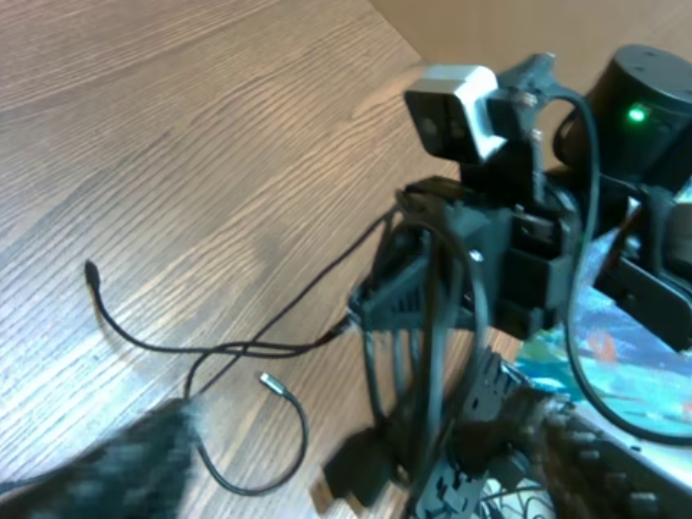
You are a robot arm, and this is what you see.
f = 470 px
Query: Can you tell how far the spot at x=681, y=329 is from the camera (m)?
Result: 0.258 meters.
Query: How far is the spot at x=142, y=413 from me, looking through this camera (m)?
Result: 0.438 meters.
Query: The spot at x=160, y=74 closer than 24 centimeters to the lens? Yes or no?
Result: No.
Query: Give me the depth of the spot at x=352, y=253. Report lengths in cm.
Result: 61.8 centimeters.
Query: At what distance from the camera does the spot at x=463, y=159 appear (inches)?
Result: 9.3 inches.
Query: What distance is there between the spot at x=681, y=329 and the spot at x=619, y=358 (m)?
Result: 0.977 meters.
